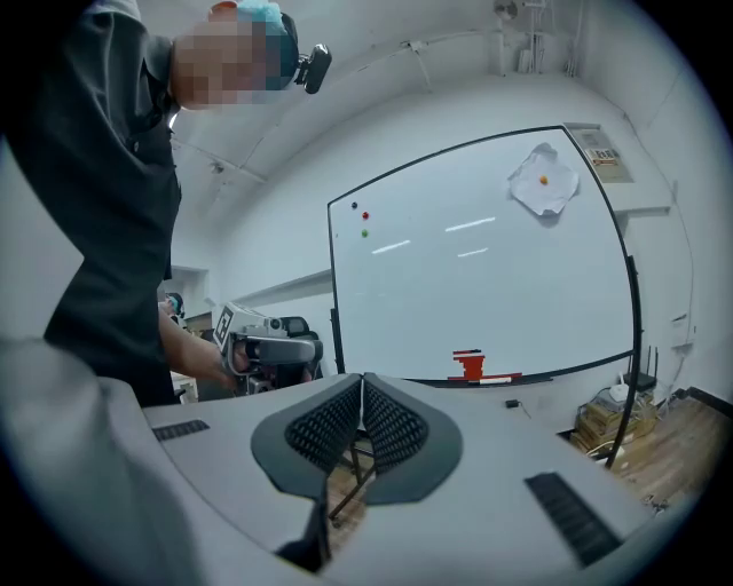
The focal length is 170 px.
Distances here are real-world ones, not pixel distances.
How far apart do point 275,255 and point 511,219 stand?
201.5cm

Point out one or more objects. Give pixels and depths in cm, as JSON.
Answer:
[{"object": "marker", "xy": [494, 375], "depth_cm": 47.7}]

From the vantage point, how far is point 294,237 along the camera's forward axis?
65.19 inches

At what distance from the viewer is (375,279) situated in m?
0.73

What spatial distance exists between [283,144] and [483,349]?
8.553 ft

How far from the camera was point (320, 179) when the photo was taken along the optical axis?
1.56 meters

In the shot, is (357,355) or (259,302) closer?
(357,355)

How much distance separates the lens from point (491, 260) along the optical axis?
1.663 ft

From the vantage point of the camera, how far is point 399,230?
68.5 centimetres

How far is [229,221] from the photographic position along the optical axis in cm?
262.3

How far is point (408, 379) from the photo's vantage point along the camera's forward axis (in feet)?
2.09

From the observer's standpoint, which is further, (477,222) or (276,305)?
(276,305)

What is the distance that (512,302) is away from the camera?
0.47 m

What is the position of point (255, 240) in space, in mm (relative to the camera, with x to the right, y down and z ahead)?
(-1463, -653, 2037)

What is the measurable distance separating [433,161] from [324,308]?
4.297ft

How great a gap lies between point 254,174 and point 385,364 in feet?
9.13

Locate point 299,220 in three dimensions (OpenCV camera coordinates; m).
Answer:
(-0.684, -0.716, 1.648)

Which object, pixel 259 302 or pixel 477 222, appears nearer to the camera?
pixel 477 222
